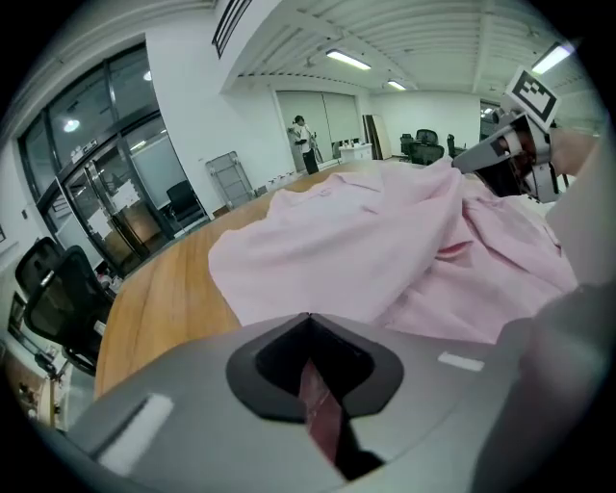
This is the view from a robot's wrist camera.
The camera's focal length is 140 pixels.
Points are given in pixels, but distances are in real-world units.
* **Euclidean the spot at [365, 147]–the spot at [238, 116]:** 3.3 m
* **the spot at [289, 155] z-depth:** 3.3 m
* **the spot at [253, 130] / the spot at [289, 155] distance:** 1.1 m
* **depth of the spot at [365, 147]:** 3.5 m
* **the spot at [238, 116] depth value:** 2.2 m
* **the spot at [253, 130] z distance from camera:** 2.6 m
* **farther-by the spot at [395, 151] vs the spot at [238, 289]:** 4.6 m
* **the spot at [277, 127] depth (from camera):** 2.8 m
